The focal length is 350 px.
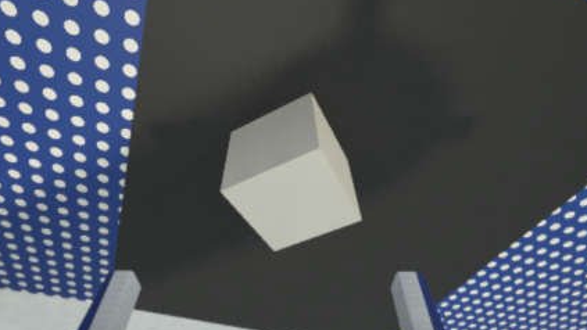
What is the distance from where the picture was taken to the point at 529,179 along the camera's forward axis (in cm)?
24.1

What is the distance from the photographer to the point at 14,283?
299 mm

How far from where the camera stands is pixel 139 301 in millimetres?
321

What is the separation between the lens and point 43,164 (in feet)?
0.727

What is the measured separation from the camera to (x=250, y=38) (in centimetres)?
17.8

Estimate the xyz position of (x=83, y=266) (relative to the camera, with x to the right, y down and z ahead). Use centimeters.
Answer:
(-17.6, 8.6, 28.7)

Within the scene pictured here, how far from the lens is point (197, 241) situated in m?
0.271

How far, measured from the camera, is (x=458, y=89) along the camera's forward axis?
0.199m

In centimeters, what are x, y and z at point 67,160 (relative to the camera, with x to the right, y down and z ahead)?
(-14.3, -0.2, 22.0)

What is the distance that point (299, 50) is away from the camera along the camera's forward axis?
18.3 cm

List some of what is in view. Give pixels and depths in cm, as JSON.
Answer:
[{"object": "block", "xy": [290, 175], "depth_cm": 16.4}]
